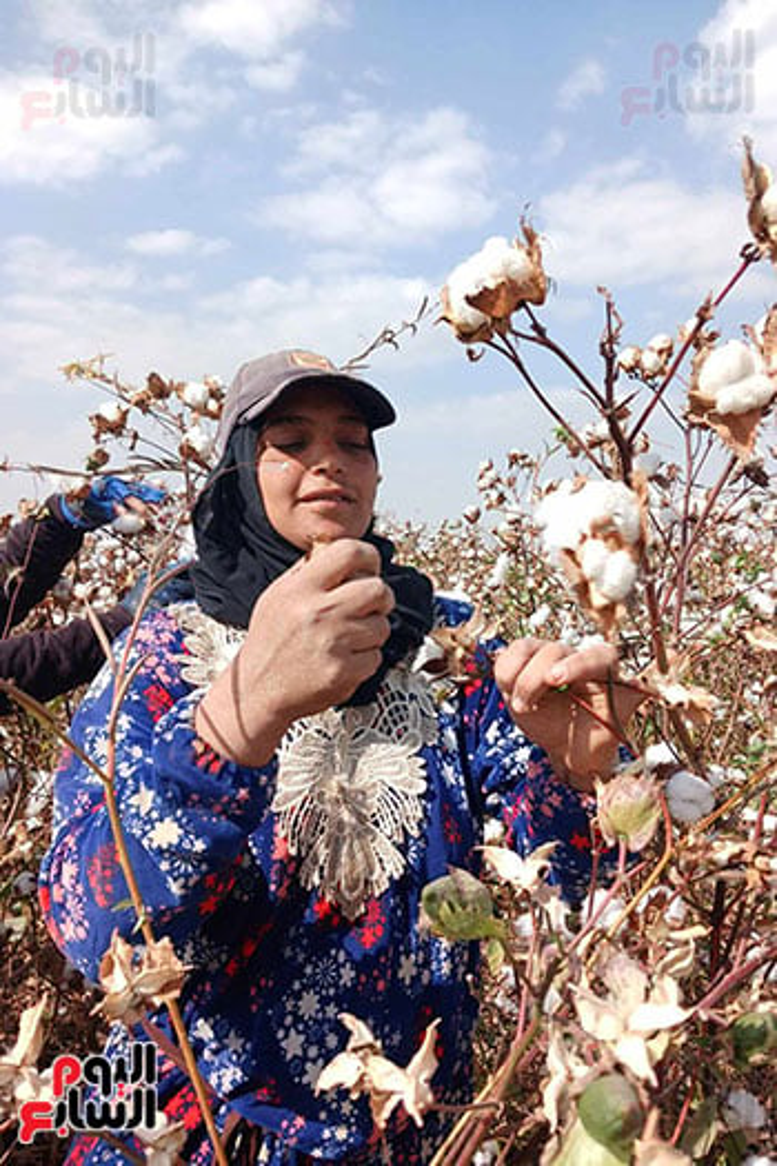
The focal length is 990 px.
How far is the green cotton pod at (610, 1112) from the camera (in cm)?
43.3
